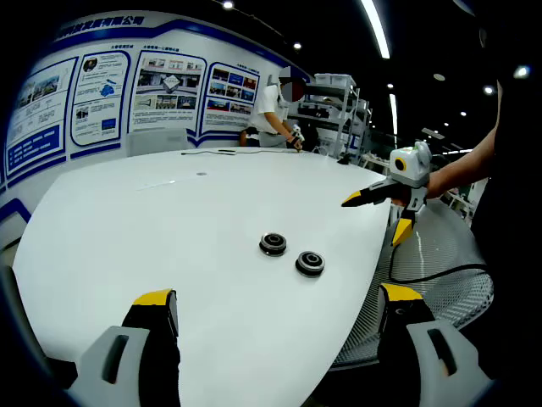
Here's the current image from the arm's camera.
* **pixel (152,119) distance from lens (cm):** 157.1
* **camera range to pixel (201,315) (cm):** 16.1
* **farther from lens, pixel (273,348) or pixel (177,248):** pixel (177,248)
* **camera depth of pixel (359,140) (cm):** 318.2
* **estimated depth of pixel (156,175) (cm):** 53.3
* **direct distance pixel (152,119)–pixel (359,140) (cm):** 358.1
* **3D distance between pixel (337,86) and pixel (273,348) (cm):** 275.8
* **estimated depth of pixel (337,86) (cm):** 198.6
